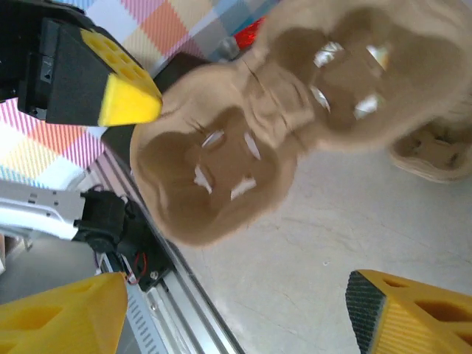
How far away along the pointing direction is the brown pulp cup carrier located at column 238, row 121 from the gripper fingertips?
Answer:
142 millimetres
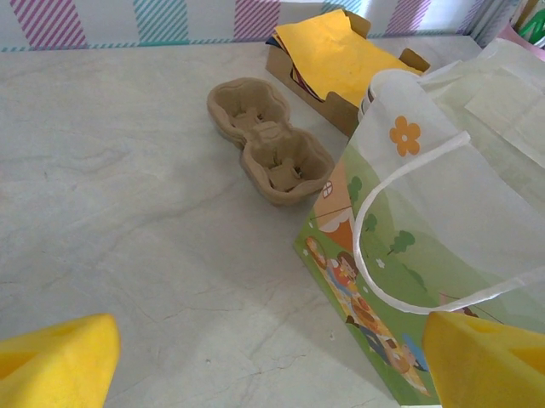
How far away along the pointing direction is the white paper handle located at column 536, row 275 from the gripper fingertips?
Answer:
57 millimetres
